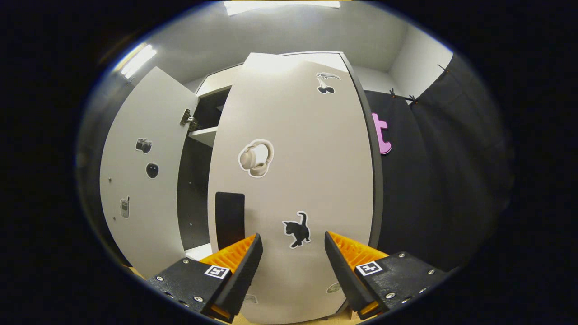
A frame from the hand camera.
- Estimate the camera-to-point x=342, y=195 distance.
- 215mm
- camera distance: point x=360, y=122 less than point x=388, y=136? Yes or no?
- yes
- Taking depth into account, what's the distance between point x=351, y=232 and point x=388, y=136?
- 715mm
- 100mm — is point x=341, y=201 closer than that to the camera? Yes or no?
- no
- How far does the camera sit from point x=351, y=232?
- 199mm
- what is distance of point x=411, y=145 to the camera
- 607mm
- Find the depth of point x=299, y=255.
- 191mm
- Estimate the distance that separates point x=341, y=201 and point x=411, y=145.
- 763mm
